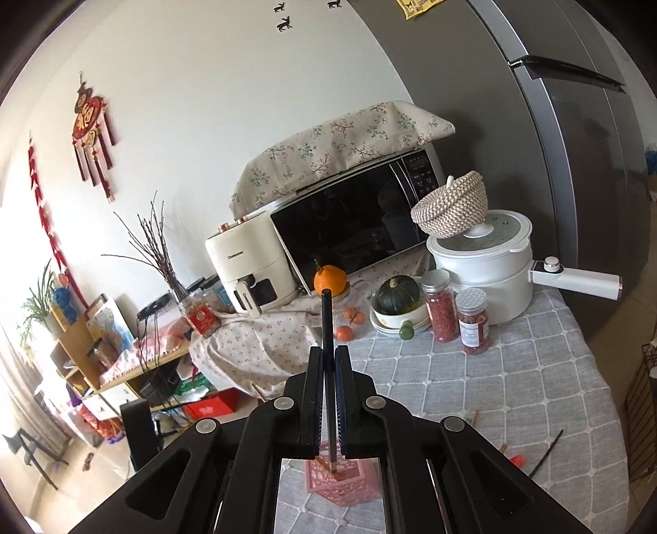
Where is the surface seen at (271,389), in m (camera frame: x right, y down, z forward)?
(-0.198, 0.338, 0.793)

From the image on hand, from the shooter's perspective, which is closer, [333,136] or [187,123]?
[333,136]

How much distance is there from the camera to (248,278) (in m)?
0.72

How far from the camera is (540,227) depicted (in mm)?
458

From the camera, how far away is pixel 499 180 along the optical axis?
540 millimetres

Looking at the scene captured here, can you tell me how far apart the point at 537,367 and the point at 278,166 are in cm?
68.1

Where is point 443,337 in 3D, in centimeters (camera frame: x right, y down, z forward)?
(23.5, 10.1, 48.5)

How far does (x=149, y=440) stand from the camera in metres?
0.13

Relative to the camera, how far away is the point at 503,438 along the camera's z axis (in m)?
0.26

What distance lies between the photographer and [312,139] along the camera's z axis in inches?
20.60

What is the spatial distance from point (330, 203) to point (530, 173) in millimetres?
512

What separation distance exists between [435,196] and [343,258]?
0.990 ft

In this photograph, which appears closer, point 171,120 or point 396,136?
point 396,136

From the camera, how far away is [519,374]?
0.33 meters

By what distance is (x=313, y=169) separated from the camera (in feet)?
1.80

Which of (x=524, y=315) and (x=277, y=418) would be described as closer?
(x=277, y=418)

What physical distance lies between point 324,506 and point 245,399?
0.91 metres
